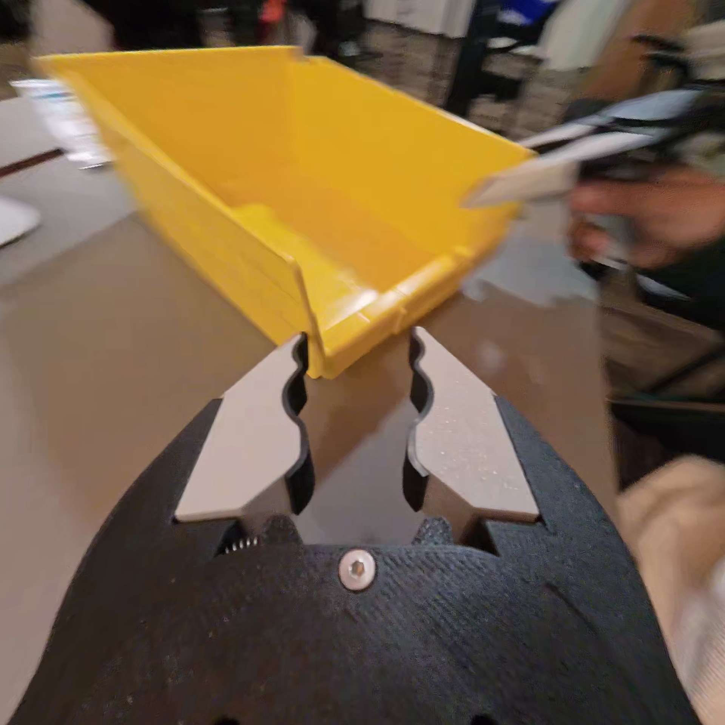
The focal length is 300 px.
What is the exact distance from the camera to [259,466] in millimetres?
72

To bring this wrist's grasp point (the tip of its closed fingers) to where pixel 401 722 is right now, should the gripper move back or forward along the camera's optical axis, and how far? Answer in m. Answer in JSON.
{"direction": "back", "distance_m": 0.116}

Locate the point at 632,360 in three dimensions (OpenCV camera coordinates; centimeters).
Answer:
(113.0, -0.7, 127.4)

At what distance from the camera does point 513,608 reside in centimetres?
4.6

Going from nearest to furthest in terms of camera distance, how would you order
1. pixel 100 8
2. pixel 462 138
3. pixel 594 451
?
pixel 594 451 → pixel 462 138 → pixel 100 8

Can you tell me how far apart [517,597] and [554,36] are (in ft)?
22.441

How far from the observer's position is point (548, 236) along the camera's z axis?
0.354 m

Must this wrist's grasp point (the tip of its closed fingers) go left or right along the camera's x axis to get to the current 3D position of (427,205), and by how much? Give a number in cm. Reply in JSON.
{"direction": "right", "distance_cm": 5.9}

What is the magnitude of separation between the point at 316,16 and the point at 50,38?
90.99 inches

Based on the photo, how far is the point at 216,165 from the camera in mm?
306

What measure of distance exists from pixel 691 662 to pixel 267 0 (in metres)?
3.207

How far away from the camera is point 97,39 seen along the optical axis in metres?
1.649

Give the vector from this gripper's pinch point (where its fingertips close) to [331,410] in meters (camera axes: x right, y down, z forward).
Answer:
(-0.020, 0.045, 0.042)

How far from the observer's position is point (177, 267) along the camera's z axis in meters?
0.254

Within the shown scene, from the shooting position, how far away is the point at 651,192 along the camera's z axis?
0.194 meters

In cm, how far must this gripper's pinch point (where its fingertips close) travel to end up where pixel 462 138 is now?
19.7

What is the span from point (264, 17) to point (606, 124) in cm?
404.4

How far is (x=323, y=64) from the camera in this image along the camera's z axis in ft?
0.928

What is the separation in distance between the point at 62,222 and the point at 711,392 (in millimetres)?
595

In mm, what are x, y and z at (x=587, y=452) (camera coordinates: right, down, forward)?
(146, 59, 197)

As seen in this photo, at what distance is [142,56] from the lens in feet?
0.759

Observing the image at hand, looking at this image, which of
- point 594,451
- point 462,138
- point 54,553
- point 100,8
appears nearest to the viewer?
point 54,553

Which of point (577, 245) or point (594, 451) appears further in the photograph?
point (577, 245)

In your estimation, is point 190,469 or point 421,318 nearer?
point 190,469

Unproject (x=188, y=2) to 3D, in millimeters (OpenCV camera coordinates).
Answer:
(-913, -1896, 1600)

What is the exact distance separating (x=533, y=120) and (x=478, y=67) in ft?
5.298

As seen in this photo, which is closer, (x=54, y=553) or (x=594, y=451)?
(x=54, y=553)
